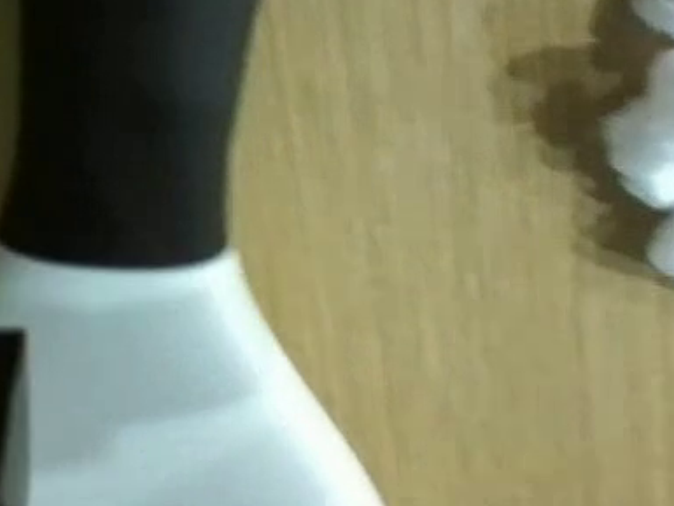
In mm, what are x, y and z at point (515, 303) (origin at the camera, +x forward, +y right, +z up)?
(247, 32, -9)

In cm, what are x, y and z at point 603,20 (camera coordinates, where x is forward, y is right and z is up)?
(21.8, 4.2, 3.8)

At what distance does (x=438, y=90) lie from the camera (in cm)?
21.9

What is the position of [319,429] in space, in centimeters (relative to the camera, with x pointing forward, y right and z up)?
(23.3, -0.4, -3.2)

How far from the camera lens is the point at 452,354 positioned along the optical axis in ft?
0.823

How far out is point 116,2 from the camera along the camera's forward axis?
0.177 metres

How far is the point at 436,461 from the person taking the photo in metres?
0.265

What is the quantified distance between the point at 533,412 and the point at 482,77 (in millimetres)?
75

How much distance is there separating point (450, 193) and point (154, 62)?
6.8 centimetres

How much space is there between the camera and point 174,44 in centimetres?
18.3

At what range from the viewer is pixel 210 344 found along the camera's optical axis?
0.703ft

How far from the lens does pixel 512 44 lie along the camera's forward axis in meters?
0.217

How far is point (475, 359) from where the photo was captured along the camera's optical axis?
0.252 metres

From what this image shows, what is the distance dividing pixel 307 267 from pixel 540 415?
60mm

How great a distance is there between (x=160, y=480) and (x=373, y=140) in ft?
0.225

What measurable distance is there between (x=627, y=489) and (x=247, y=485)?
9.1cm

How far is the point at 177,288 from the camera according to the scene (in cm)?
20.8
